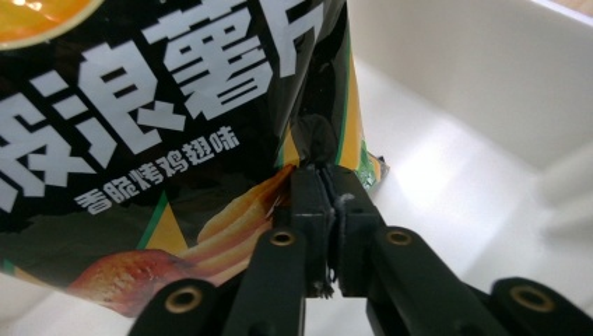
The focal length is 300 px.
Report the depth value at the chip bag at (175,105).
5.7 cm

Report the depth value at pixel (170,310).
5.4 cm

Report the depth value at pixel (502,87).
15.5 cm

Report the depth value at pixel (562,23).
11.8 cm

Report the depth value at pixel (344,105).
8.5 cm

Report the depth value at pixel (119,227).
6.8 cm

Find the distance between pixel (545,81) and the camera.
13.8 cm

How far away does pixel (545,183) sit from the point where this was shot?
16.4 cm

